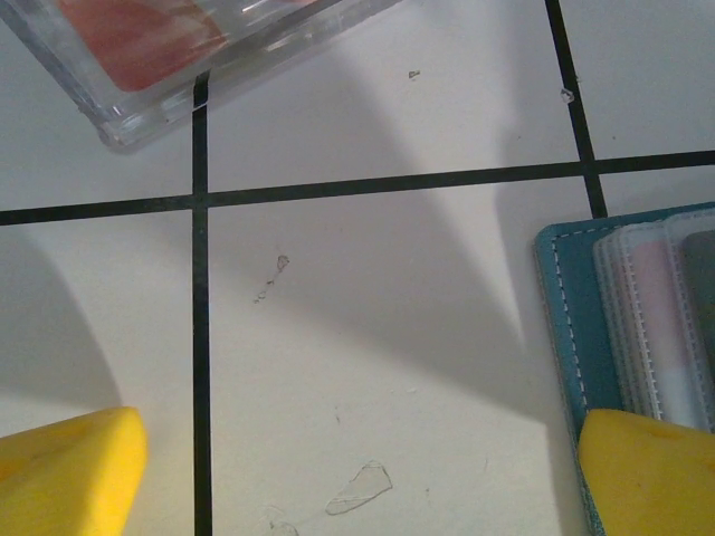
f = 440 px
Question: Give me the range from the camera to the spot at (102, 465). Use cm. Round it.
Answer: Looks like 8 centimeters.

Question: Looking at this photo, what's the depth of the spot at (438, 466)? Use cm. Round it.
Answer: I'd say 10 centimeters.

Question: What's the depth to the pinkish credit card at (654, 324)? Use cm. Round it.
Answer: Roughly 9 centimeters from the viewpoint.

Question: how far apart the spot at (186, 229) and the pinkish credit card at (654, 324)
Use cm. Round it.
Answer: Looks like 11 centimeters.

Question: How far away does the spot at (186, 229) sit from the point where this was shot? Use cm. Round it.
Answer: Estimated at 11 centimeters.

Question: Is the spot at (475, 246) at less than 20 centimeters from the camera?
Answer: yes

